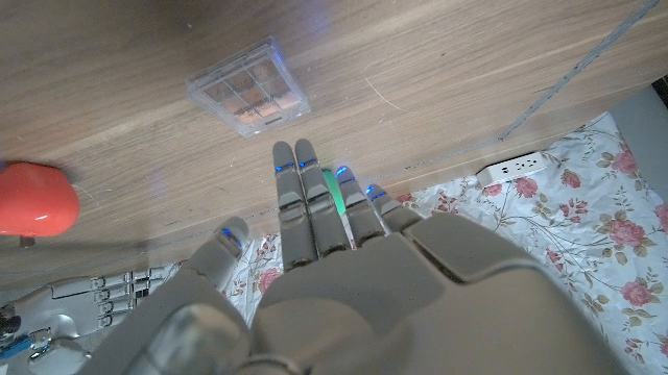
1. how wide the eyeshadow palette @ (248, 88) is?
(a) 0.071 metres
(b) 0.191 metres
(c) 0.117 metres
a
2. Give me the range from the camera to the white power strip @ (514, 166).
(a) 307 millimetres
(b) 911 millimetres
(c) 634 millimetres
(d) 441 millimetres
c
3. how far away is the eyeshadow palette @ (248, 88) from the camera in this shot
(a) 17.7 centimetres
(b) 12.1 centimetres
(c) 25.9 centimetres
a
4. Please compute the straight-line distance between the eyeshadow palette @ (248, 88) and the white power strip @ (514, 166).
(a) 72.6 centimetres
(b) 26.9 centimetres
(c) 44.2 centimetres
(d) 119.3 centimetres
a
